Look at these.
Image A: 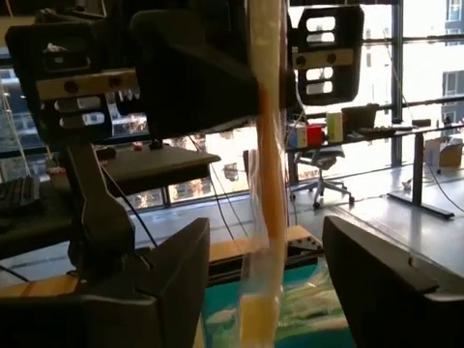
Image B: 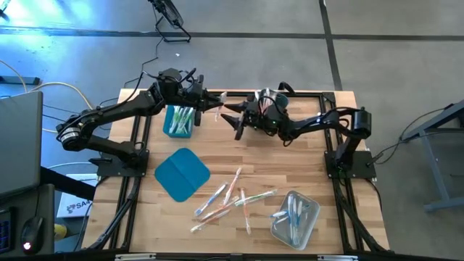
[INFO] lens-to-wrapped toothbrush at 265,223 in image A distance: 0.111 m
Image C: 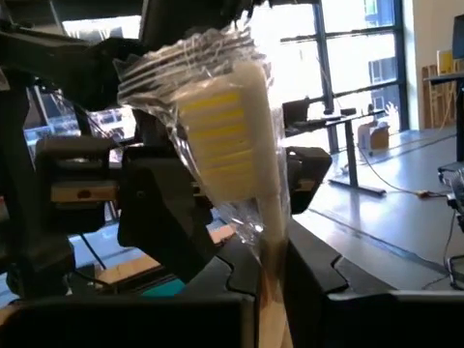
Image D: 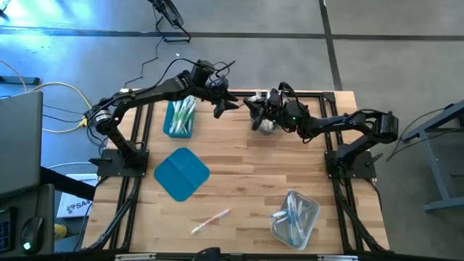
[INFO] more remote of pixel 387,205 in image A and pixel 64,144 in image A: pixel 387,205 in image A
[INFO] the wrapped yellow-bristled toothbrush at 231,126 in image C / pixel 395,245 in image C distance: 2.399 m
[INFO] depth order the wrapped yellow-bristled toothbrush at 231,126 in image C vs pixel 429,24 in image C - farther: pixel 429,24 in image C
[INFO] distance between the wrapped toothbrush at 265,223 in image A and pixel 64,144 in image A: 0.117 m
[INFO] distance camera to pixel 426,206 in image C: 2.570 m
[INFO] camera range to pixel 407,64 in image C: 4.673 m
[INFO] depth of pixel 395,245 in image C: 2.128 m
